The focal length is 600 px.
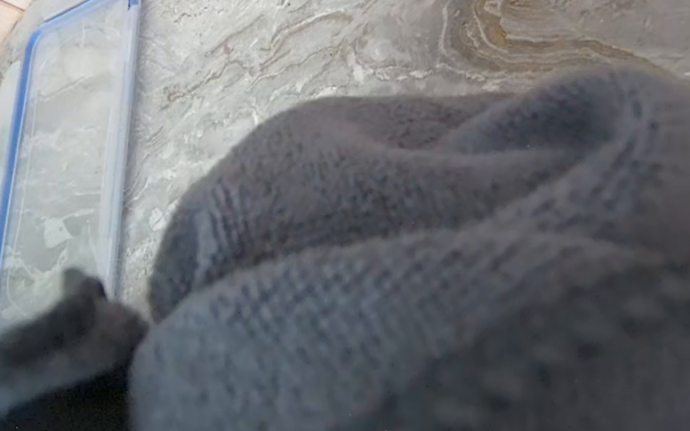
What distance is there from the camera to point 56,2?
46.8 centimetres

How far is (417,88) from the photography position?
266mm

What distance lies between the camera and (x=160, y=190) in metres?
0.360

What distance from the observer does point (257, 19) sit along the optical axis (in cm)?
33.0

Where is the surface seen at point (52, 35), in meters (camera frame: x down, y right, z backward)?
(-0.140, -0.249, -0.466)

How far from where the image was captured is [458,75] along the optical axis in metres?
0.255

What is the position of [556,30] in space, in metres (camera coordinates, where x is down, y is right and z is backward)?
(-0.069, 0.082, -0.233)

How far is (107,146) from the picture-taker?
1.306 ft

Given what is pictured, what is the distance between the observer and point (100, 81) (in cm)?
41.6

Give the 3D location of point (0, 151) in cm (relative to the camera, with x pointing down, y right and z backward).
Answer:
(-5.2, -30.1, -49.2)

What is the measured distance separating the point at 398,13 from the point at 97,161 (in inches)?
9.61

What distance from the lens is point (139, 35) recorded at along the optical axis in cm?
39.1

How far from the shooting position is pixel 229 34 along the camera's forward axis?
13.45 inches
